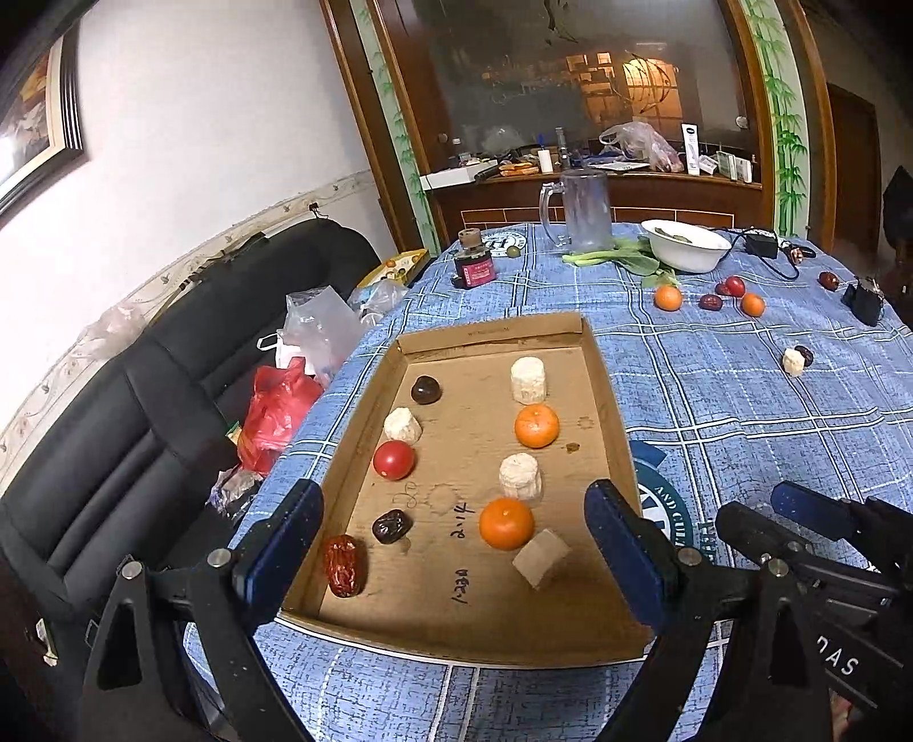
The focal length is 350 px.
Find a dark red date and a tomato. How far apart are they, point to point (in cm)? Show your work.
Dark red date: at (343, 560), depth ≈ 19.6 cm
Tomato: at (394, 457), depth ≈ 25.7 cm
Gap across the image ≈ 6.3 cm
Depth gap = 25.7 − 19.6 = 6.1 cm
Distance = √(gap across the image² + depth gap²) = √(6.3² + 6.1²) = 8.8 cm
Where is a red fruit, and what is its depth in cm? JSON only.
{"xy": [736, 287], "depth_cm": 34.4}
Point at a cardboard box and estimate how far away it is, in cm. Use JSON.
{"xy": [575, 622], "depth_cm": 15.5}
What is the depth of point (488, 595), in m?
0.181
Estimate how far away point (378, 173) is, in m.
1.291
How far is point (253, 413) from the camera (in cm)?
62.5
